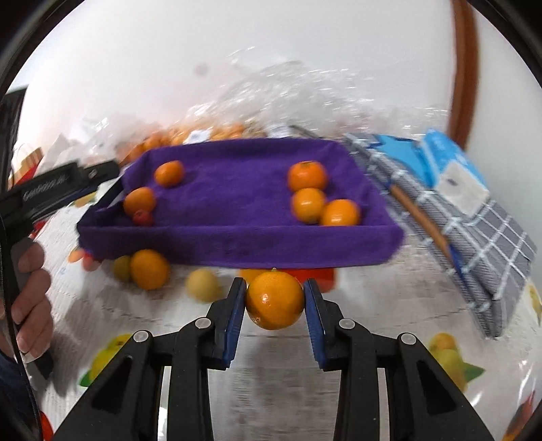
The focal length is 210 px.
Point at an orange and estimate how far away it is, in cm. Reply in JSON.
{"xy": [274, 300], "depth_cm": 10.3}
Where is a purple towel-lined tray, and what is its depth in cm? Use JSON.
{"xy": [237, 244], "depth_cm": 15.7}
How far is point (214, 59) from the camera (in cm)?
33.4
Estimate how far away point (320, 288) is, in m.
0.158
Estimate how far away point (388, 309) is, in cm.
13.9
